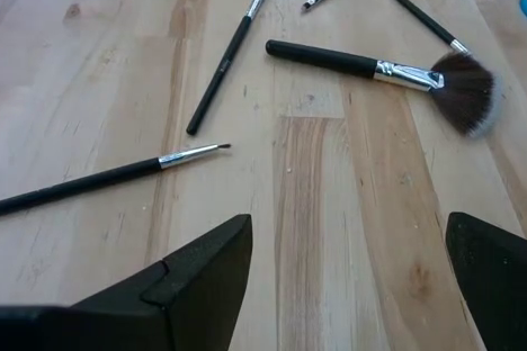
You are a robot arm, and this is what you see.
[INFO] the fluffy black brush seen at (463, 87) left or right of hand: right
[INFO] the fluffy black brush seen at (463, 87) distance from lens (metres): 0.225
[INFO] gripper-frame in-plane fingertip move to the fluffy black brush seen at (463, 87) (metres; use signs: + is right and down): (0.080, -0.024)
